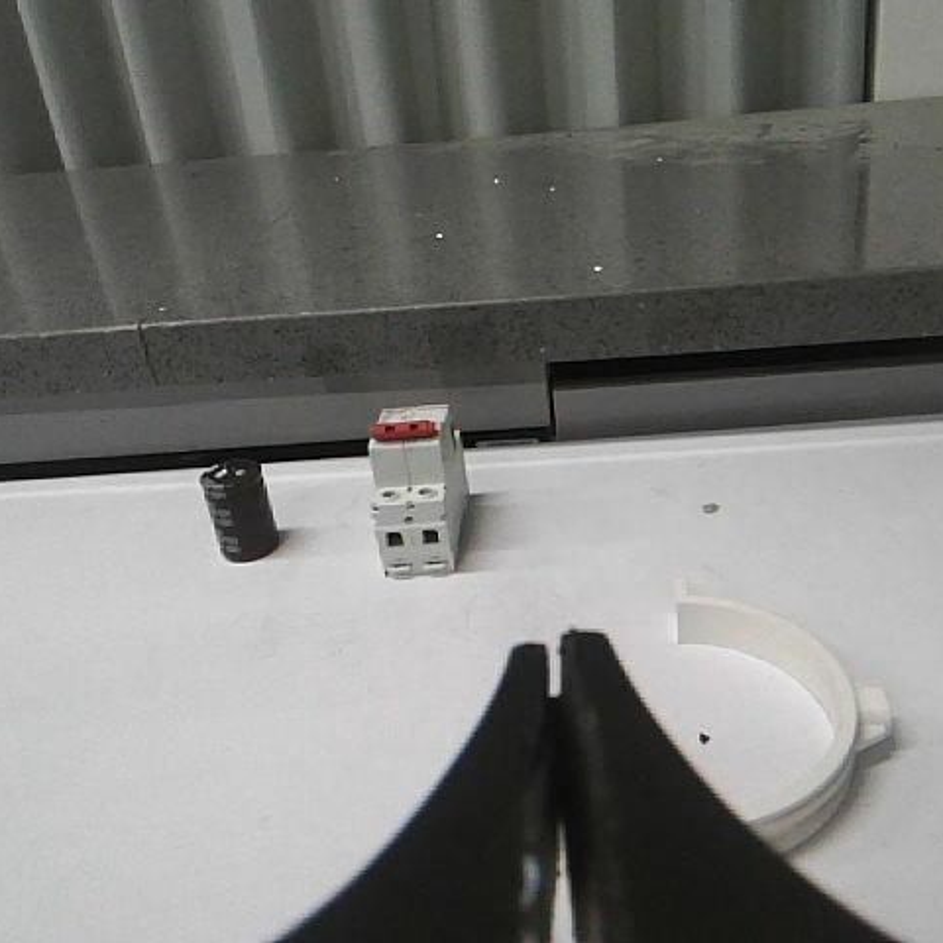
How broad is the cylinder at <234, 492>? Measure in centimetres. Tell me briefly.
The breadth of the cylinder at <234, 492> is about 2.9 centimeters.
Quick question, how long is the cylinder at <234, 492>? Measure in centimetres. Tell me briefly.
Tip to tip, the cylinder at <234, 492> measures about 5.3 centimeters.
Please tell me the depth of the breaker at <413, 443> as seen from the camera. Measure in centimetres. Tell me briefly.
The range from the camera to the breaker at <413, 443> is 46.2 centimeters.
